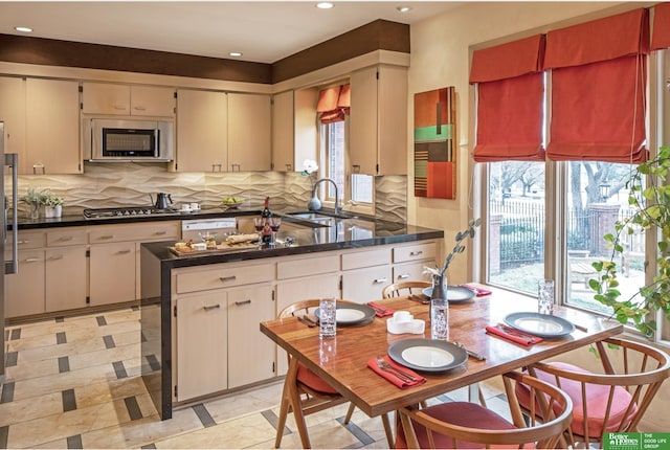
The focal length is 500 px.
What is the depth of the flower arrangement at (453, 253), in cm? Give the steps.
Edge pixels: (480, 217), (428, 273)
True span ≈ 33.8 cm
Span in pixels = sqrt((480 - 428)^2 + (273 - 217)^2) = 76 px
Depth = focal length * true span / span in pixels = 500 * 33.8 / 76 = 222.4 cm
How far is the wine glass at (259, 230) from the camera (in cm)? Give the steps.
Edge pixels: (258, 218), (261, 239)
True span ≈ 14.1 cm
Span in pixels = sqrt((261 - 258)^2 + (239 - 218)^2) = 21 px
Depth = focal length * true span / span in pixels = 500 * 14.1 / 21 = 335.7 cm
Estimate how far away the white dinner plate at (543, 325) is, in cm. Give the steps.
Edge pixels: (503, 318), (574, 330)
True span ≈ 31.6 cm
Span in pixels = sqrt((574 - 503)^2 + (330 - 318)^2) = 72 px
Depth = focal length * true span / span in pixels = 500 * 31.6 / 72 = 219.4 cm
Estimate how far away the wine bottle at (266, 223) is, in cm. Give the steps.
Edge pixels: (266, 196), (266, 245)
True span ≈ 31.9 cm
Span in pixels = 245 - 196 = 49 px
Depth = focal length * true span / span in pixels = 500 * 31.9 / 49 = 325.5 cm
